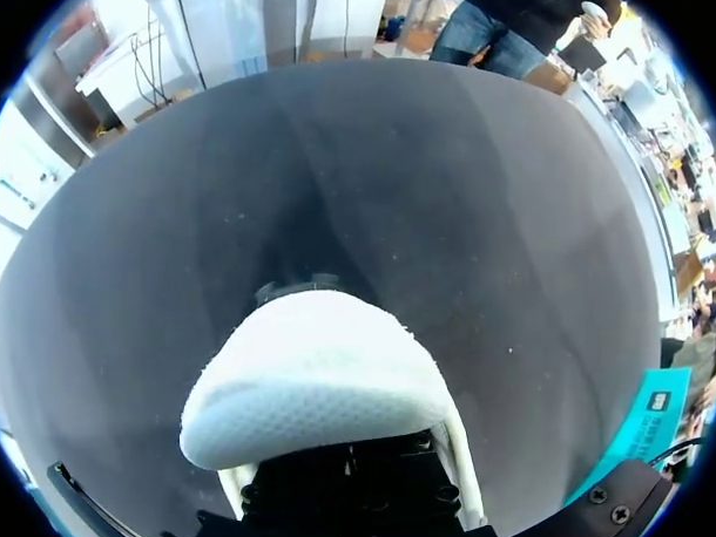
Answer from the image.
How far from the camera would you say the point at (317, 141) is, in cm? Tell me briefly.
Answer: The point at (317, 141) has a depth from the camera of 17 cm.
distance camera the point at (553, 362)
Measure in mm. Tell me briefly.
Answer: The point at (553, 362) is at a depth of 161 mm.
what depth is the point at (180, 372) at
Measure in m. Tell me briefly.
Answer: The point at (180, 372) has a depth from the camera of 0.12 m.
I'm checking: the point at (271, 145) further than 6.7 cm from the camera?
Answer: yes
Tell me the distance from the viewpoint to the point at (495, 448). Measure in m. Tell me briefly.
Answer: The depth of the point at (495, 448) is 0.14 m.
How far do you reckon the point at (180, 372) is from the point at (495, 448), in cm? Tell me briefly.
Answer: A string stretched from the point at (180, 372) to the point at (495, 448) would measure 24 cm.
